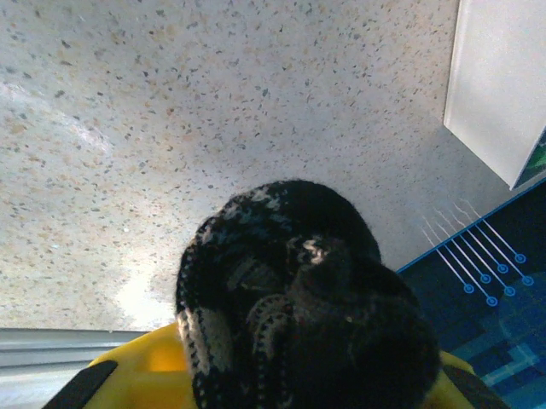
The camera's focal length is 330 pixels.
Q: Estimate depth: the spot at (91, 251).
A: About 22.1 cm
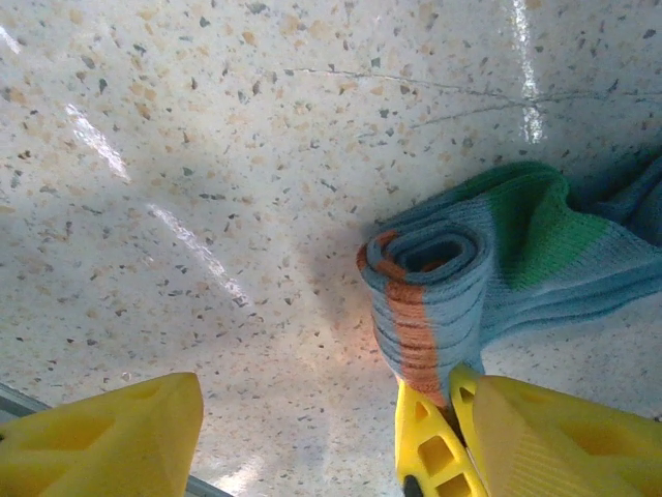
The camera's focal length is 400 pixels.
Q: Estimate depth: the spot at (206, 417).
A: About 18.0 cm
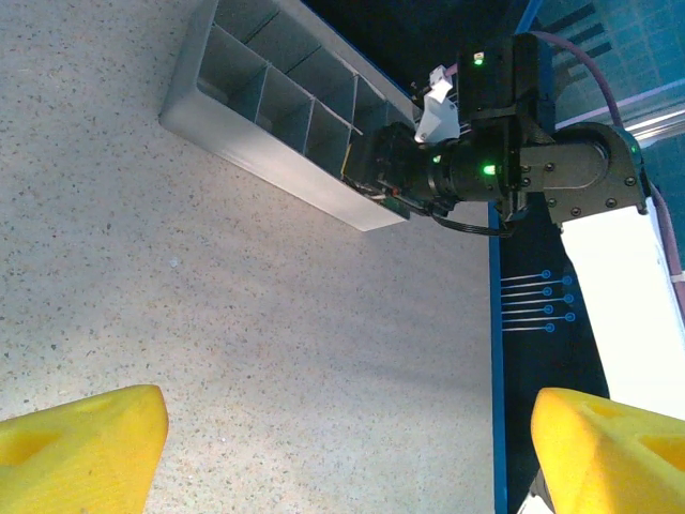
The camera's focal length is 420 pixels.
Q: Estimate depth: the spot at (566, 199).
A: About 30.0 cm
